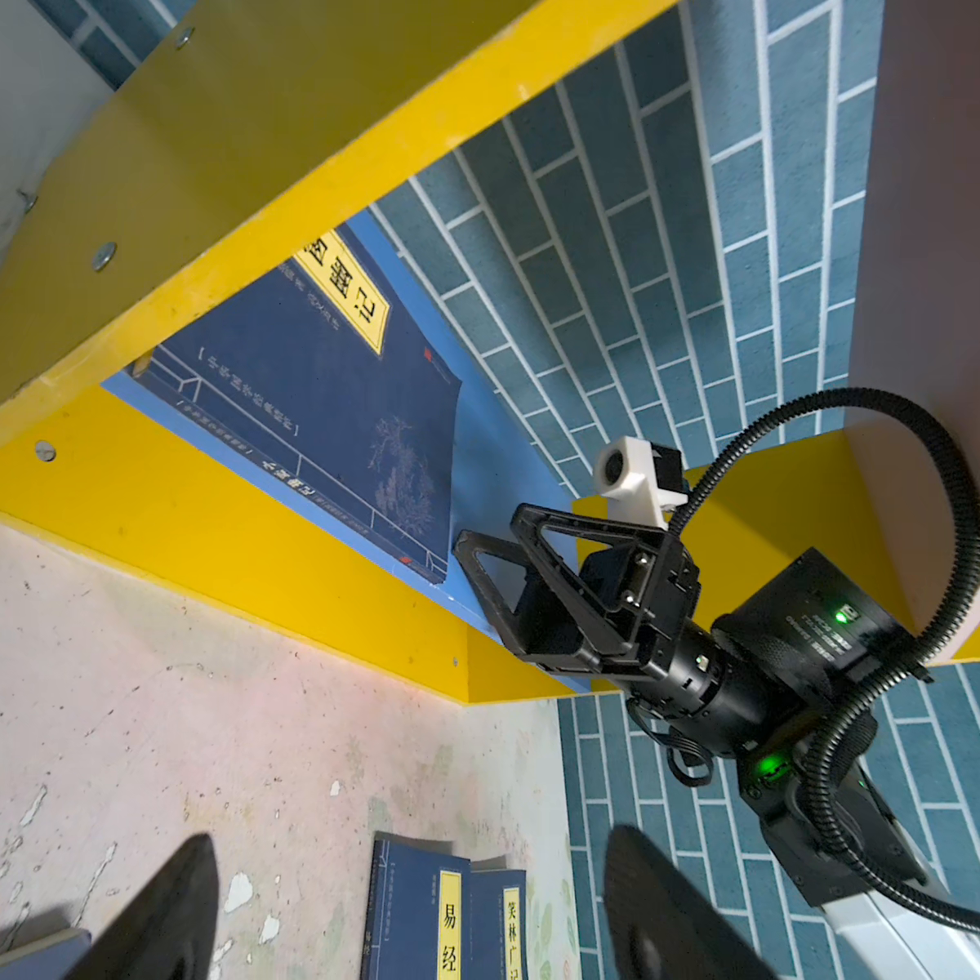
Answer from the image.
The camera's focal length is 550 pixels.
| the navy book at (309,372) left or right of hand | left |
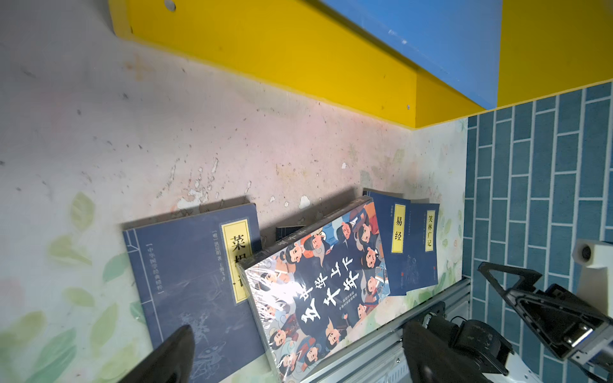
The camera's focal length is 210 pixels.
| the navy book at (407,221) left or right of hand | right |
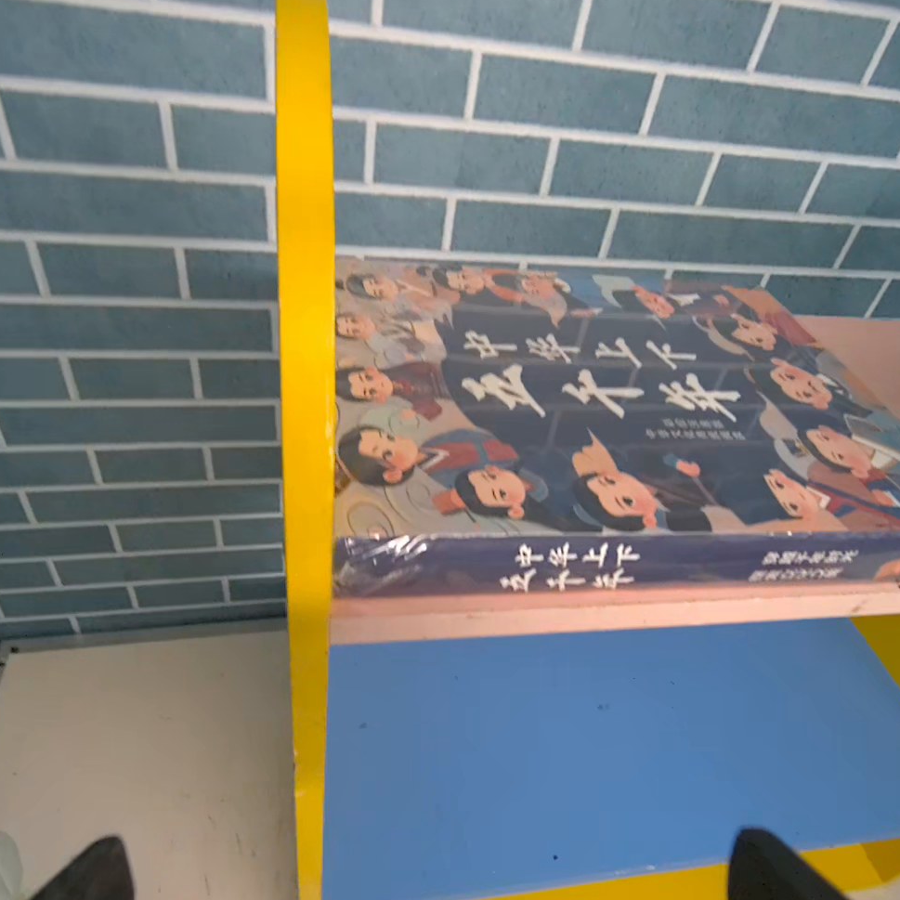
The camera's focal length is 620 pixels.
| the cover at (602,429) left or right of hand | right |
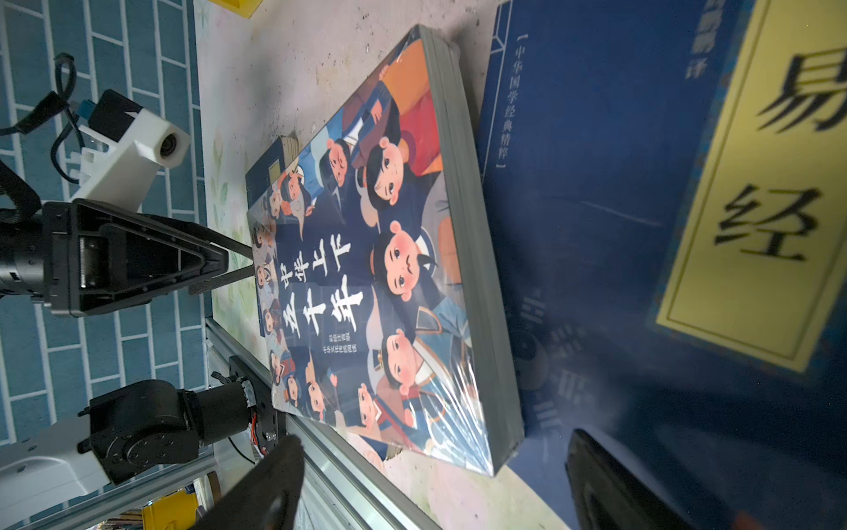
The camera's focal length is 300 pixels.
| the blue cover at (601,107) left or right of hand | right |
